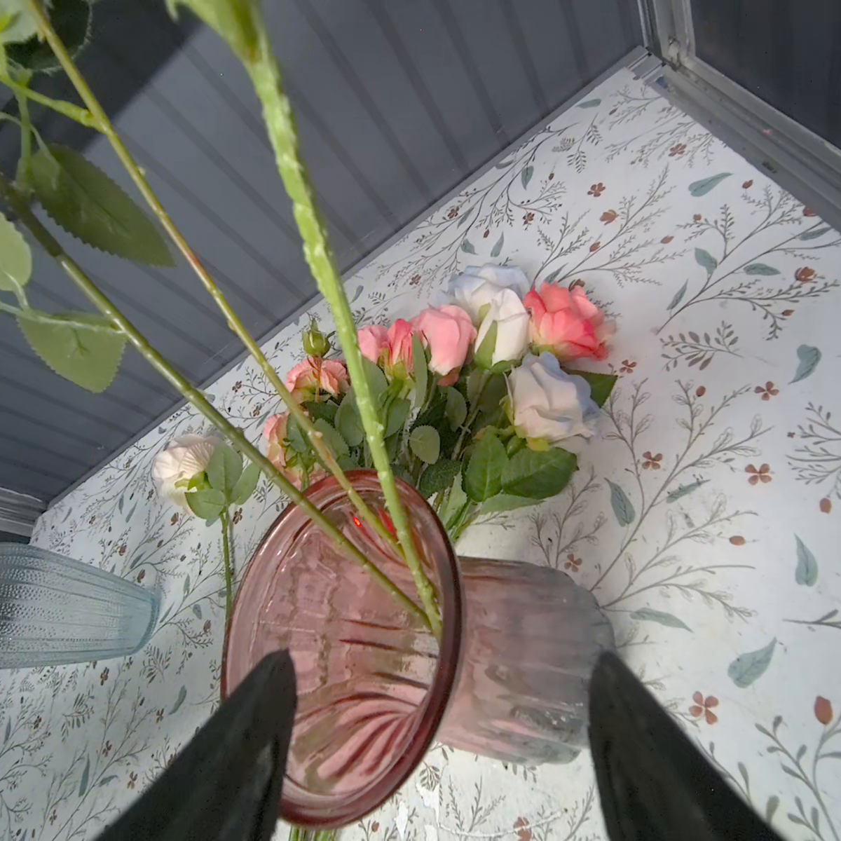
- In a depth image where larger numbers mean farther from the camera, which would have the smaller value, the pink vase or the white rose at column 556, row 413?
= the pink vase
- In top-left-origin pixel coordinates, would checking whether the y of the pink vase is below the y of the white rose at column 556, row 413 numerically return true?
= no
